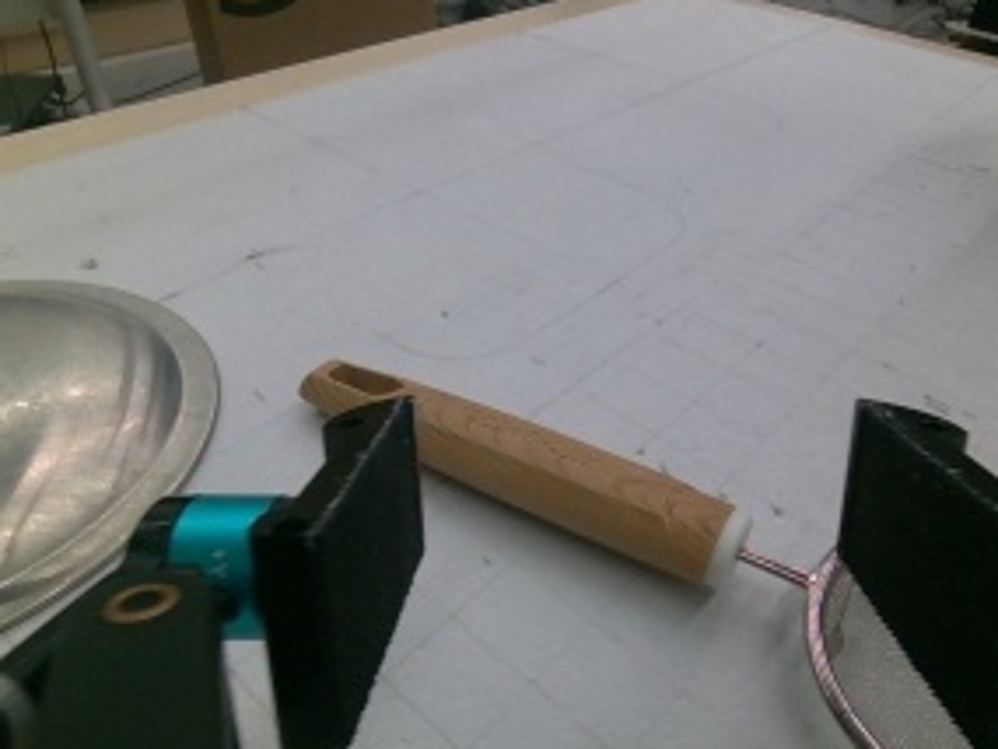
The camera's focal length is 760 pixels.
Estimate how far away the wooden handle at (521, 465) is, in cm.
17.8
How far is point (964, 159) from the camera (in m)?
0.380
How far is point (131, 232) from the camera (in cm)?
27.8
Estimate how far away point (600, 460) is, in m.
0.177
